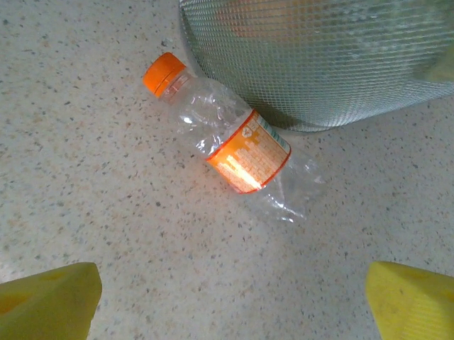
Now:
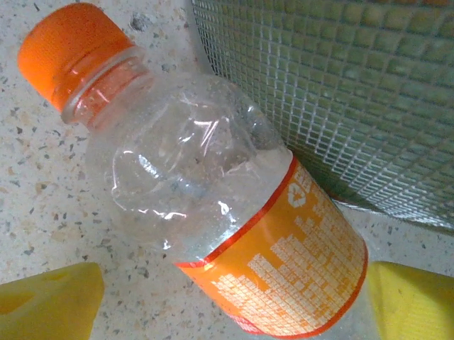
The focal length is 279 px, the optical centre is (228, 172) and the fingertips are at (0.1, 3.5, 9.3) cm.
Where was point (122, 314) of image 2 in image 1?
[173, 187]
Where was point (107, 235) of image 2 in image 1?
[161, 147]
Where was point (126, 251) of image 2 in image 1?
[172, 155]
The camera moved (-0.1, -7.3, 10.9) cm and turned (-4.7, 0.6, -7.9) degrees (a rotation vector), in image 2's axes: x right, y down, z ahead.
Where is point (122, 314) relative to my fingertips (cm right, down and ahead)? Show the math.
In image 1: (173, 187)
Lens distortion: small
With the camera's turn undone = (173, 187) rotated by (4.7, -0.6, 7.9) degrees = (170, 156)
Disparity in y = 156 - 314 = -158 px
Pixels from centre = 156 - 172 = -16 px
Depth = (focal length * move down - pixels from centre * move ahead) / disparity = (279 * (-7.3) - (-16) * 10.9) / (-158) = (-2036.7 - (-174.4)) / (-158) = -1862.3 / (-158) = 11.8 cm
Right of the camera = (x - centre x) * depth / focal length = (122 - 228) * 11.8 / 279 = -4.5 cm
Down from the camera = (y - centre y) * depth / focal length = (314 - 172) * 11.8 / 279 = 6.0 cm
From the fingertips = (right, down, depth) - fingertips = (-4.5, 6.0, 11.8) - (0.1, 3.5, 9.3) = (-4.6, 2.5, 2.5) cm
Between the fingers? no
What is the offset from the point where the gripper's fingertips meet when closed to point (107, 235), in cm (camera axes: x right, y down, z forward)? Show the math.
In image 1: (161, 147)
Lens distortion: small
With the camera's turn undone = (161, 147) rotated by (4.7, -0.6, 7.9) degrees = (163, 114)
Disparity in y = 114 - 235 = -121 px
Pixels from centre = 114 - 172 = -58 px
Depth = (focal length * move down - pixels from centre * move ahead) / disparity = (279 * (-7.3) - (-58) * 10.9) / (-121) = (-2036.7 - (-632.2)) / (-121) = -1404.5 / (-121) = 11.6 cm
Right of the camera = (x - centre x) * depth / focal length = (107 - 228) * 11.6 / 279 = -5.0 cm
Down from the camera = (y - centre y) * depth / focal length = (235 - 172) * 11.6 / 279 = 2.6 cm
From the fingertips = (right, down, depth) - fingertips = (-5.0, 2.6, 11.6) - (0.1, 3.5, 9.3) = (-5.1, -0.9, 2.3) cm
Between the fingers? no
